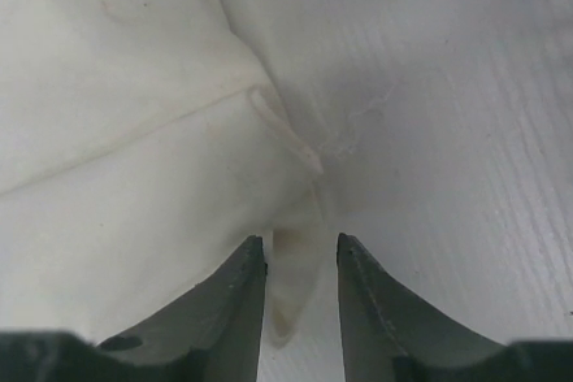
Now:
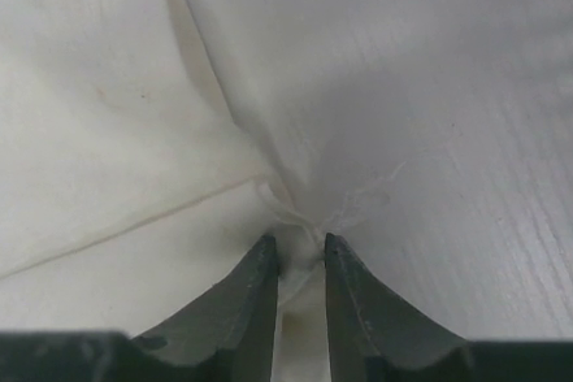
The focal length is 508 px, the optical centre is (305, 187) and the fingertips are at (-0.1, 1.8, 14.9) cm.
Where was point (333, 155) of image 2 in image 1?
[330, 73]
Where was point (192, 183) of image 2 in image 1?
[189, 95]
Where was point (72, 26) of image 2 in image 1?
out of view
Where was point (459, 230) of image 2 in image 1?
[450, 148]
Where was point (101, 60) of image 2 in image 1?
out of view
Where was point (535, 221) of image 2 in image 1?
[524, 140]
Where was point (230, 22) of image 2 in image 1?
out of view
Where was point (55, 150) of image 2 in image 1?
[55, 65]
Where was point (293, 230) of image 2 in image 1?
[287, 145]
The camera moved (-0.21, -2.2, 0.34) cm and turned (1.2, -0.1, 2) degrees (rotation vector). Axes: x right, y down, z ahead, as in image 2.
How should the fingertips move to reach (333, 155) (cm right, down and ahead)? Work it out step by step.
Match in image 1: (330, 73)
Lens distortion: small
Corrected for the turn = (330, 73) rotated by (-1.2, 0.1, -2) degrees = (327, 83)
Parallax in y = 83 - 155 = -72 px
Pixels from centre = 83 - 187 = -104 px
Depth = (focal length * move down - pixels from centre * move ahead) / parallax = (508 * (-2.2) - (-104) * 0.34) / (-72) = (-1117.6 - (-35.36)) / (-72) = -1082.24 / (-72) = 15.0 cm
Right of the camera = (x - centre x) * depth / focal length = (333 - 305) * 15.0 / 508 = 0.8 cm
Down from the camera = (y - centre y) * depth / focal length = (155 - 187) * 15.0 / 508 = -0.9 cm
From the fingertips = (right, down, depth) - fingertips = (0.8, -0.9, 15.0) - (-0.1, 1.8, 14.9) = (0.9, -2.7, 0.1) cm
Would the fingertips close on that exact spot? no
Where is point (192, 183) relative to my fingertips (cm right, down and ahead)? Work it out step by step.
Match in image 1: (189, 95)
Lens distortion: small
Corrected for the turn = (189, 95) rotated by (-1.2, 0.1, -2) degrees = (187, 110)
Parallax in y = 110 - 183 = -73 px
Pixels from centre = 110 - 187 = -77 px
Depth = (focal length * move down - pixels from centre * move ahead) / parallax = (508 * (-2.2) - (-77) * 0.34) / (-73) = (-1117.6 - (-26.18)) / (-73) = -1091.42 / (-73) = 15.0 cm
Right of the camera = (x - centre x) * depth / focal length = (192 - 305) * 15.0 / 508 = -3.3 cm
Down from the camera = (y - centre y) * depth / focal length = (183 - 187) * 15.0 / 508 = -0.1 cm
From the fingertips = (right, down, depth) - fingertips = (-3.3, -0.1, 15.0) - (-0.1, 1.8, 14.9) = (-3.2, -1.9, 0.1) cm
Would the fingertips close on that exact spot? maybe
